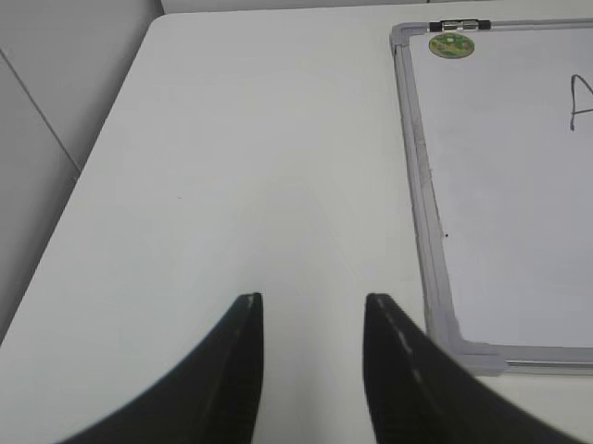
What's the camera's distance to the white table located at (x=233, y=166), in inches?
19.5 inches
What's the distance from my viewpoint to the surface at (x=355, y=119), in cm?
52.8 centimetres
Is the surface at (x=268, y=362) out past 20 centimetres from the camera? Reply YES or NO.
YES
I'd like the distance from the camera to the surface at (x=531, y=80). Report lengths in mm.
538 millimetres
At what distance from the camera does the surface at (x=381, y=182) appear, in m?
0.464 metres
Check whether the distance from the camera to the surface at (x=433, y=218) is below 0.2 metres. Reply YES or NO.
NO
